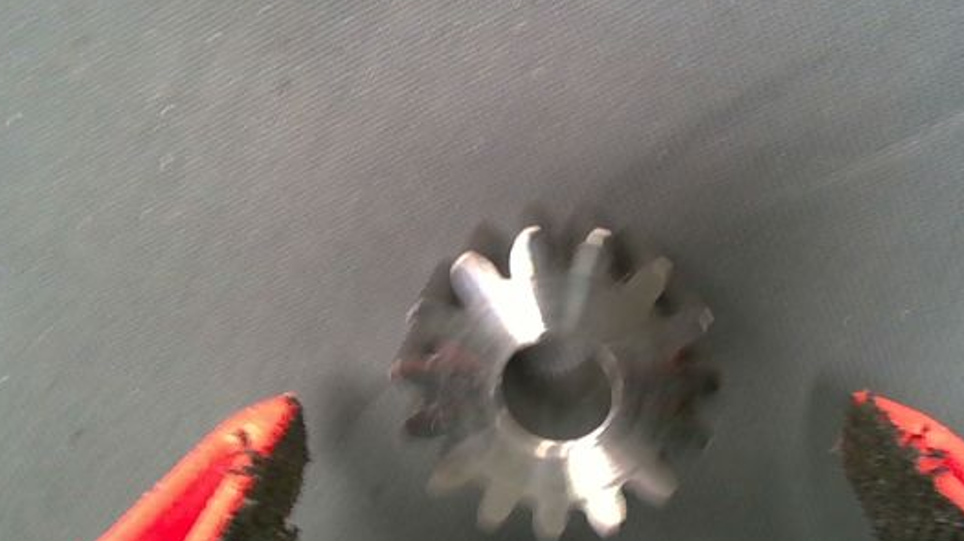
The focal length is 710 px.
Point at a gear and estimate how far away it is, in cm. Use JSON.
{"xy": [559, 382], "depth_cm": 10.7}
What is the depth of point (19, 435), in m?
0.120
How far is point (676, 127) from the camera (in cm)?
10.7
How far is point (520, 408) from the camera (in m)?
0.106
